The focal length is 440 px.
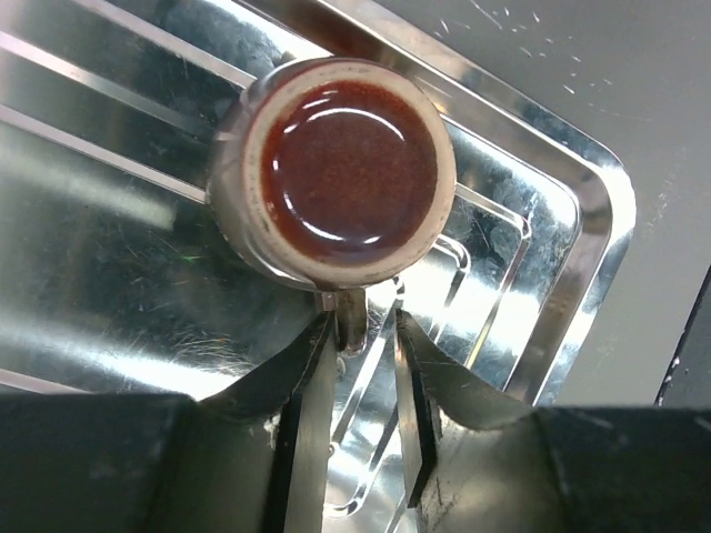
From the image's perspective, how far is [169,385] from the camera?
164mm

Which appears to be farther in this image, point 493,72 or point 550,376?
point 550,376

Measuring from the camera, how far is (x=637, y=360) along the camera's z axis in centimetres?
22.0

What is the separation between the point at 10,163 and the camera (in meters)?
0.140

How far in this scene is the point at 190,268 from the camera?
15.9cm

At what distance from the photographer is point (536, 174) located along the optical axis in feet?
0.615

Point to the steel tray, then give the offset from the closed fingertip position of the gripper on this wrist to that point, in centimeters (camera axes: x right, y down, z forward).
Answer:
(554, 255), offset (8.7, -2.4, 4.8)

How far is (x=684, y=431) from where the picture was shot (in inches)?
1.26

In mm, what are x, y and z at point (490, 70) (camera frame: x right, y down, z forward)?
(53, -80, 176)

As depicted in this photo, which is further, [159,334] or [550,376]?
[550,376]

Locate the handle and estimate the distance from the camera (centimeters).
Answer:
(350, 314), 13.9 centimeters

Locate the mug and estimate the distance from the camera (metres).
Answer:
[346, 167], 0.092 metres

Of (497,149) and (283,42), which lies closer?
(283,42)

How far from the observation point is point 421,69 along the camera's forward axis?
16.1 cm

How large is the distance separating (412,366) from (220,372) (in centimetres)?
9.9

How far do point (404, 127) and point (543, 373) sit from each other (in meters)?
0.152

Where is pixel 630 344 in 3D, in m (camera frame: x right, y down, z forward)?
(0.136, 0.039, 0.218)

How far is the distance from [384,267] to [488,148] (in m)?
0.112

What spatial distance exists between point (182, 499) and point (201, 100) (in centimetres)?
14.3

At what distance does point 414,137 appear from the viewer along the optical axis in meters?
0.091
